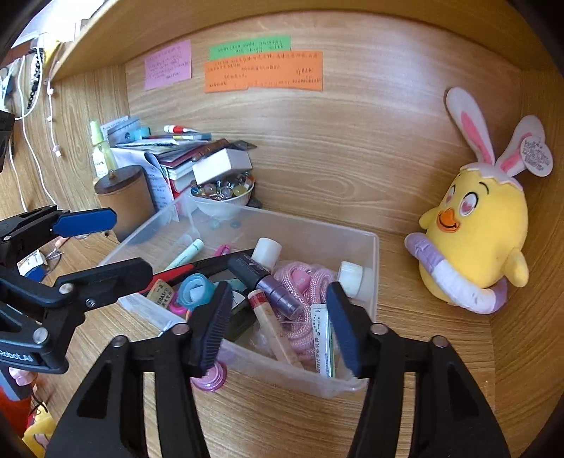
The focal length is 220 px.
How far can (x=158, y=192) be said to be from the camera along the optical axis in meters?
0.339

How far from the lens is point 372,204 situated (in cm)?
32.8

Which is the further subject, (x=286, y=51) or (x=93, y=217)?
(x=286, y=51)

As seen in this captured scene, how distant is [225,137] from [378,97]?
10.46 inches

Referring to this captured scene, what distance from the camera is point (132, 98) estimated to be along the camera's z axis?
1.201ft

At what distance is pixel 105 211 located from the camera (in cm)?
13.4

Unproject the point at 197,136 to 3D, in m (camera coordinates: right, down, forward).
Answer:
(-0.141, -0.168, 0.335)

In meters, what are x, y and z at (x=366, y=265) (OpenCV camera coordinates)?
(0.093, 0.034, 0.214)

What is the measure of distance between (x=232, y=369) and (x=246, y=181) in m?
0.265

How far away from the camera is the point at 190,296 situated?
0.204 m

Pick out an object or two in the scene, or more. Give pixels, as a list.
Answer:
- red band (257, 298)
- clear bin (374, 247)

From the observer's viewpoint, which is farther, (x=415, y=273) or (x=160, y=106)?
(x=160, y=106)

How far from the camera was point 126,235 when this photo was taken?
0.971 ft

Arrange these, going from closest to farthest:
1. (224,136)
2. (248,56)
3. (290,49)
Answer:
(290,49) → (248,56) → (224,136)

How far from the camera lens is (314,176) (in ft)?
1.122

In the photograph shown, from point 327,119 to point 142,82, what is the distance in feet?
1.383

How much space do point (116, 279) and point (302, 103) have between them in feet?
1.028

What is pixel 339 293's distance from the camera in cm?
10.2
